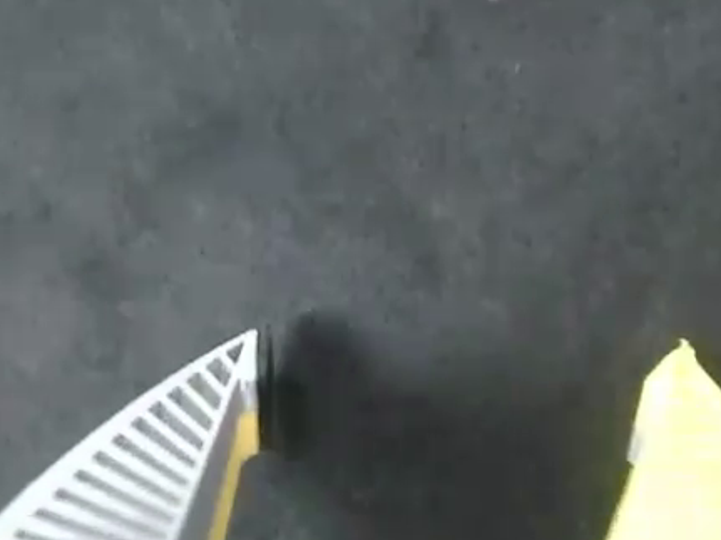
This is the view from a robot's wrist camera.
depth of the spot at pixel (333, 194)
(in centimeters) That's 12.5 cm.
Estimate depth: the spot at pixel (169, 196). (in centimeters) Approximately 12.9 cm.
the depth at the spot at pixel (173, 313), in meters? Looks like 0.130 m.
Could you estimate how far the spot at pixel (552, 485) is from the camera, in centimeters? I'd estimate 12.4 cm.
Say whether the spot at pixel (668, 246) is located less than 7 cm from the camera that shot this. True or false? false
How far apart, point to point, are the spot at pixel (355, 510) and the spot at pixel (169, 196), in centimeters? That's roughly 6.1 cm.
